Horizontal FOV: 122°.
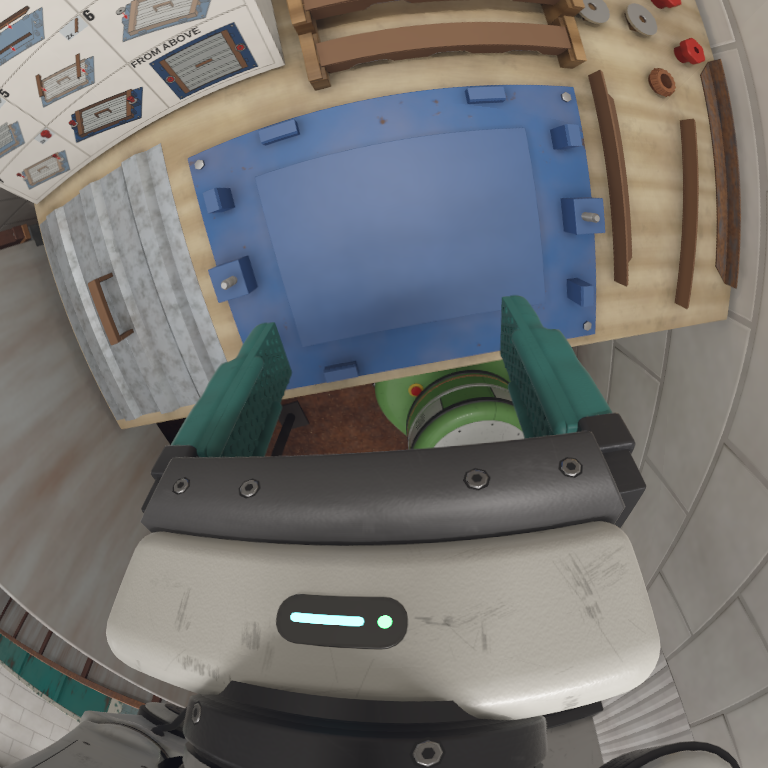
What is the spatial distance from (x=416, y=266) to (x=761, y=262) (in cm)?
54.4

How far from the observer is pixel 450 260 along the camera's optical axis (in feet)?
1.24

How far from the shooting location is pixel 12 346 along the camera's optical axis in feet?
1.08

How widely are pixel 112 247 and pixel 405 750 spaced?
21.17 inches

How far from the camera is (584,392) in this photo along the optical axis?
0.282ft

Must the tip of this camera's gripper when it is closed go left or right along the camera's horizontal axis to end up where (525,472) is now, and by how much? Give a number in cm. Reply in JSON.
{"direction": "right", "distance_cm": 2.3}

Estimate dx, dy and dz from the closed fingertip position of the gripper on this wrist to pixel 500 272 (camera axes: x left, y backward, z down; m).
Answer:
(-0.130, -0.230, -0.106)

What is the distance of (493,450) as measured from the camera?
0.07 m

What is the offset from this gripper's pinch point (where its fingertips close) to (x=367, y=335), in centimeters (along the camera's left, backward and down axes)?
(2.2, -27.0, -3.7)

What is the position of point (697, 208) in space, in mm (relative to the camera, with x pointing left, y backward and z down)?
(-410, -305, -229)

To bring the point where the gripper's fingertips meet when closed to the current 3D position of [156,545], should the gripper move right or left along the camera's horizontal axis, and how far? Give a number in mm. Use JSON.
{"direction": "left", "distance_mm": 46}

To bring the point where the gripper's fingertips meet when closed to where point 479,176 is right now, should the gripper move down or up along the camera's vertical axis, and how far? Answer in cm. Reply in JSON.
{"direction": "up", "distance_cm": 20.0}

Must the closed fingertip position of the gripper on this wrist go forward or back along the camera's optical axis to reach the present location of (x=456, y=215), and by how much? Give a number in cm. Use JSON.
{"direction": "forward", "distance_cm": 20.1}

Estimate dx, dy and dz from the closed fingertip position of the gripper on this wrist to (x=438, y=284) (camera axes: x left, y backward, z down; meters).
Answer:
(-0.059, -0.238, -0.091)

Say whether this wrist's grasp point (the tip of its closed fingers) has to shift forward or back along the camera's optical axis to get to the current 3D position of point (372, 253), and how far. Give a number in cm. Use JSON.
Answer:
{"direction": "forward", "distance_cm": 22.1}

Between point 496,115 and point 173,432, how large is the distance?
1782 millimetres

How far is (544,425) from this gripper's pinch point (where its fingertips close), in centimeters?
7.7

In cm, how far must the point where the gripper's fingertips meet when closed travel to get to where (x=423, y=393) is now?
95.1

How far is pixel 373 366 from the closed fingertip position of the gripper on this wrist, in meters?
0.29

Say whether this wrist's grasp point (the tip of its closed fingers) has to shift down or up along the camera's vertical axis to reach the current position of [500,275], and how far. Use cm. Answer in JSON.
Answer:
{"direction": "up", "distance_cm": 10.3}
